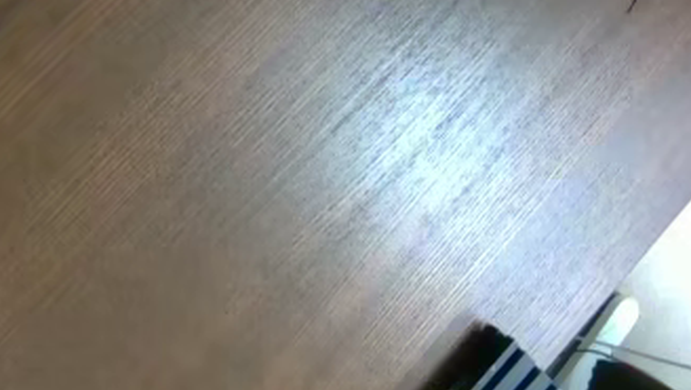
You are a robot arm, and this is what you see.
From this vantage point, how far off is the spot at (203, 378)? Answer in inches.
14.4in or so.
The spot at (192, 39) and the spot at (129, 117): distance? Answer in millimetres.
Estimated: 48mm.
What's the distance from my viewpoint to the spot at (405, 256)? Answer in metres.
Estimated at 0.410m.
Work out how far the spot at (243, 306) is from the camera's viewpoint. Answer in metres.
0.366m from the camera.
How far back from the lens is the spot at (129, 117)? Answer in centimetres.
Its depth is about 30.9cm.
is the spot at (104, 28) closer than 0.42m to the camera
Yes
